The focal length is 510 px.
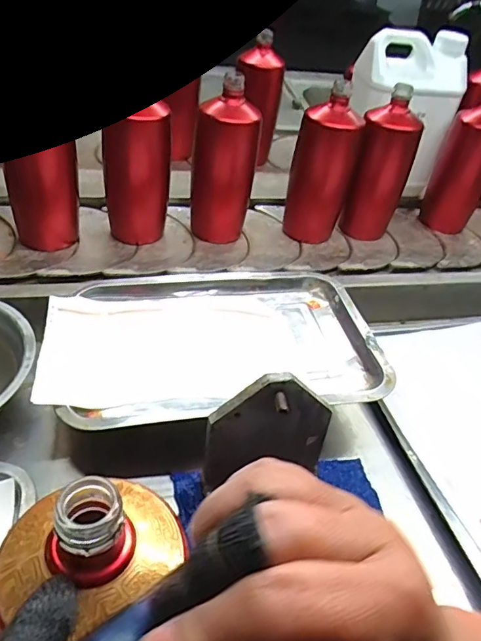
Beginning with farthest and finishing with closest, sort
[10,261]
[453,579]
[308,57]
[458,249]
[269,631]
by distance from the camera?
[308,57]
[458,249]
[10,261]
[453,579]
[269,631]

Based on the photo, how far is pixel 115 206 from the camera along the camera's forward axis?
66.6 cm

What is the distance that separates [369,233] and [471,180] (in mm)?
181

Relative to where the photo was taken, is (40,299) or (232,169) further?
(232,169)

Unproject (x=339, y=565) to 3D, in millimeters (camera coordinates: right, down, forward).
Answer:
(29, 73, 152)

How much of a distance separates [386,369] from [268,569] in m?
0.363

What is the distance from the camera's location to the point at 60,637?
0.591 feet

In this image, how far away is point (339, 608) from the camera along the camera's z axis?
0.141 meters

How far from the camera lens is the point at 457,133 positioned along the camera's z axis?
78.6cm

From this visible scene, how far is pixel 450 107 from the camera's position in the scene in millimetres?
786

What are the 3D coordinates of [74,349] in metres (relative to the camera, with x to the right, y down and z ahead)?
(-0.155, 0.027, 0.476)

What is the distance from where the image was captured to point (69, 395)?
433mm

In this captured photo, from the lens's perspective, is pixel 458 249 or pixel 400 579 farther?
pixel 458 249

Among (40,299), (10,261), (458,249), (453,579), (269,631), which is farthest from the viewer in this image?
(458,249)

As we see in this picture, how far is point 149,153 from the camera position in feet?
2.050

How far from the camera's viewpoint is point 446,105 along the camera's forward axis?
784 millimetres

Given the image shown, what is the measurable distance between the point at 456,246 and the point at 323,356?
15.21 inches

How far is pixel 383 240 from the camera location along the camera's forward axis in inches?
30.76

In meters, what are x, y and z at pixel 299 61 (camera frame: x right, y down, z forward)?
(0.216, -0.943, 1.859)

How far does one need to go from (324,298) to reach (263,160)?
453 millimetres

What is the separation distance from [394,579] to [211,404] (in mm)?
304

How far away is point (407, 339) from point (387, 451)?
0.190m

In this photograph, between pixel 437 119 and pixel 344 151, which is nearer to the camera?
pixel 344 151
